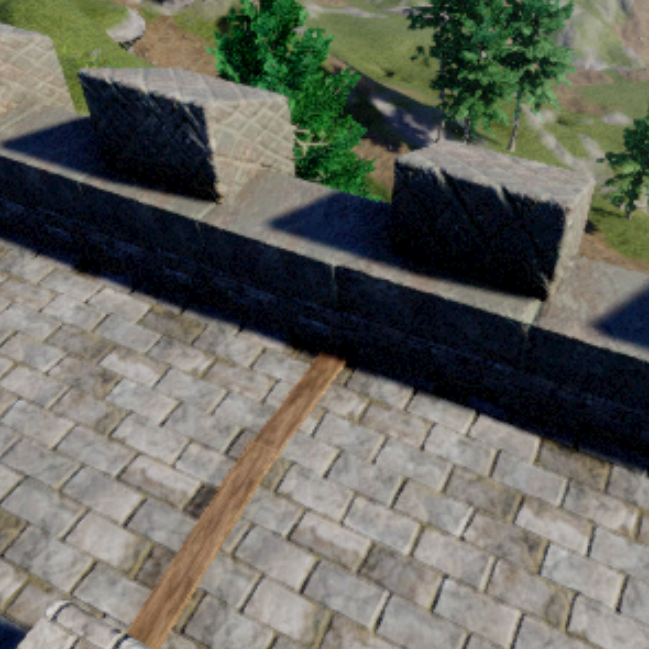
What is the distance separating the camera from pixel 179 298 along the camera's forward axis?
7.07 meters

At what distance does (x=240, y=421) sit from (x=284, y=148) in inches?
108

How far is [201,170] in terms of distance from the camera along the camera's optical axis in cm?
617

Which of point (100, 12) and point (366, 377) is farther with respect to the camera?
point (100, 12)

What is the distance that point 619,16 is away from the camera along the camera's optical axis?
239ft

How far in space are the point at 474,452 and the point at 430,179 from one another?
7.26 feet

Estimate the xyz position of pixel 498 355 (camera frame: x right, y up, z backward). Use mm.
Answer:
(1403, -233, -5548)

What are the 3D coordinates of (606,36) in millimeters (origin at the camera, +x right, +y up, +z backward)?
(29929, 30627, -70674)

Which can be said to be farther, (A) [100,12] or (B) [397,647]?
(A) [100,12]

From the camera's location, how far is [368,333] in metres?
6.14

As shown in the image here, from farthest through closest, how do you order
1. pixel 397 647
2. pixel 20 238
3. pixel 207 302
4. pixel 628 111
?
pixel 628 111, pixel 20 238, pixel 207 302, pixel 397 647

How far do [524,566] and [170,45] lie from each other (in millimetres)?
46236

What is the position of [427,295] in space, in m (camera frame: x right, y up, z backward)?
(0.83, 0.24, -5.47)

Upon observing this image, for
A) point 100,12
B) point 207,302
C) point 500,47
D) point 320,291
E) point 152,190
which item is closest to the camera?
point 320,291

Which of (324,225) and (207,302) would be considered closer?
(324,225)

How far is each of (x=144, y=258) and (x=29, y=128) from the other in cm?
188

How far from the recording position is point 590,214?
1678 inches

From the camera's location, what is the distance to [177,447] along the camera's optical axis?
5865 mm

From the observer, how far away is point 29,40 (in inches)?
298

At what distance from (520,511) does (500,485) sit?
259mm

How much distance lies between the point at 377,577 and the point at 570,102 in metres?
64.4

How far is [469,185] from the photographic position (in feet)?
16.2

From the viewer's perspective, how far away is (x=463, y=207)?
16.8ft
